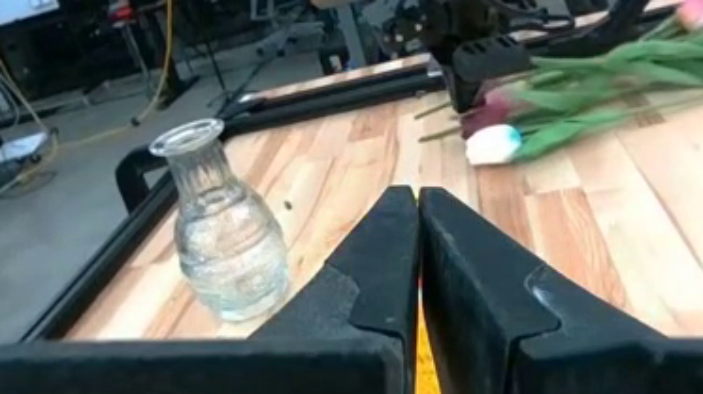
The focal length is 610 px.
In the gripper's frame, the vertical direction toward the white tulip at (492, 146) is down.
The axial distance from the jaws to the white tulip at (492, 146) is 0.385 m.
